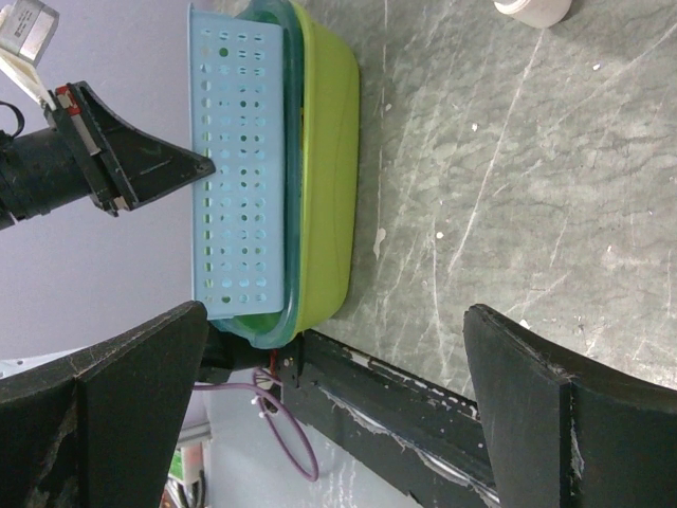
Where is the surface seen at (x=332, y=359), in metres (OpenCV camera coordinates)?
(-0.007, 0.125, 0.545)

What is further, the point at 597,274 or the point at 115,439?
the point at 597,274

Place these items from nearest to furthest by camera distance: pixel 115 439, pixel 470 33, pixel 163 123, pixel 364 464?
pixel 115 439 < pixel 470 33 < pixel 364 464 < pixel 163 123

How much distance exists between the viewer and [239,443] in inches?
31.35

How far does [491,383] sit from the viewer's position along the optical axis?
11.7 centimetres

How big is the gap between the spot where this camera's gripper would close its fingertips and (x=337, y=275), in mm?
328

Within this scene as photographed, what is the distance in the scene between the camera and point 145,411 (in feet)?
0.352

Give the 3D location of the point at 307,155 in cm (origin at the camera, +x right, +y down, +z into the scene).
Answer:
(-2.9, -9.1, 42.5)

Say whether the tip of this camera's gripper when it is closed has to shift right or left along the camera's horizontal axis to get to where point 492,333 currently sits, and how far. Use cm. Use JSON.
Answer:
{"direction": "right", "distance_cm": 4.1}

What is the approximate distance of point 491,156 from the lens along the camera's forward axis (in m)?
0.352

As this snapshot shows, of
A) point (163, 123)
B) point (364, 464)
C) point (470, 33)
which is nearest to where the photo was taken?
point (470, 33)

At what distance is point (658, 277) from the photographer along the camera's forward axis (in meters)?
0.260

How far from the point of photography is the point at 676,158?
0.250 metres

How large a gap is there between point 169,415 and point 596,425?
0.099 m

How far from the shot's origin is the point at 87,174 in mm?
340

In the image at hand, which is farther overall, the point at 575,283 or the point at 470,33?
the point at 470,33

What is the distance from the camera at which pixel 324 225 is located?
45.1 cm

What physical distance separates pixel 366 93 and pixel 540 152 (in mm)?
215

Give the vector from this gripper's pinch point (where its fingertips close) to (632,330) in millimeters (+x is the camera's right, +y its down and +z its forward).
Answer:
(181, 29, 124)

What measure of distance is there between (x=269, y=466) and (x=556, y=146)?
613mm

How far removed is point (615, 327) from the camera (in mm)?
281

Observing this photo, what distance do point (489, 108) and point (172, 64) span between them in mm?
679

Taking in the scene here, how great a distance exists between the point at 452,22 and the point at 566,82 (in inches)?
4.90

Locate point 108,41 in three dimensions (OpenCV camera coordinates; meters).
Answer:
(-0.387, -0.357, 0.776)

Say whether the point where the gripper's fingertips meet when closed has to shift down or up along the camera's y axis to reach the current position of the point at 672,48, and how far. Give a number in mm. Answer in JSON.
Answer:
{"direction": "up", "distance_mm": 134}

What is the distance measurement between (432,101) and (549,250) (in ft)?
0.560

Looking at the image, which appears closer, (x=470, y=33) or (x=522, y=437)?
(x=522, y=437)
